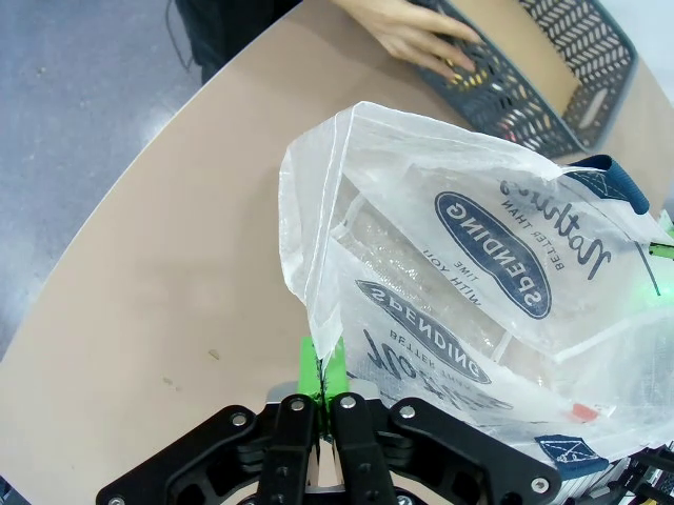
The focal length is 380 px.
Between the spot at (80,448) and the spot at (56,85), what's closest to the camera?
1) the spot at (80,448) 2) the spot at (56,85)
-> 1
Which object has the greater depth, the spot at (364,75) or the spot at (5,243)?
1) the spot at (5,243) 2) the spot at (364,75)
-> 1
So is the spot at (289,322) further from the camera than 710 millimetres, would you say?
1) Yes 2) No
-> 2
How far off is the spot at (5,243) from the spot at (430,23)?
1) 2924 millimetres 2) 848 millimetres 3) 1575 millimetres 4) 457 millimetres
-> 3
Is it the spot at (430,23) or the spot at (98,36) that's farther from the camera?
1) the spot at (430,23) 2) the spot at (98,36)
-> 2
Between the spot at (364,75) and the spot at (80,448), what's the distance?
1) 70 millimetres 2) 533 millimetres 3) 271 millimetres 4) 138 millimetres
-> 2
